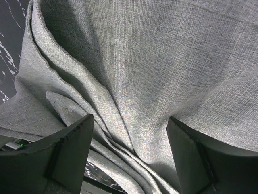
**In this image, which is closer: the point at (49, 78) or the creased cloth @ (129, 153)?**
The point at (49, 78).

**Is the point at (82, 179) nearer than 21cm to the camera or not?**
Yes.

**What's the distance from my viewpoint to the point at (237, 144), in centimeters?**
13.9cm.

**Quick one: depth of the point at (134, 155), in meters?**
0.201m.

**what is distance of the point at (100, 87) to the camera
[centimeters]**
15.0cm.

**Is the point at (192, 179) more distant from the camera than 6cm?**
Yes.

